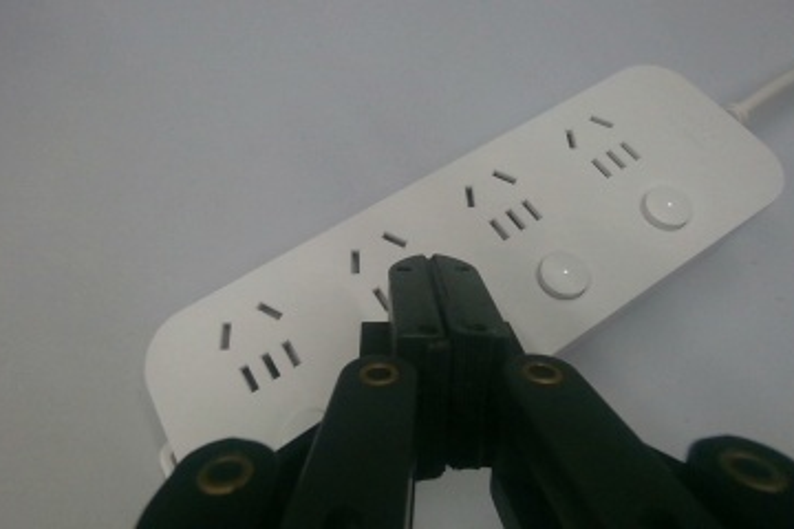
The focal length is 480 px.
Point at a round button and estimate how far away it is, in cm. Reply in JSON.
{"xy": [563, 274], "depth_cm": 13.7}
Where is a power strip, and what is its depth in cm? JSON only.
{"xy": [596, 197], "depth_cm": 14.9}
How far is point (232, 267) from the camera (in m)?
0.177
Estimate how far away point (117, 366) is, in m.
0.162
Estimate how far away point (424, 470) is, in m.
0.078
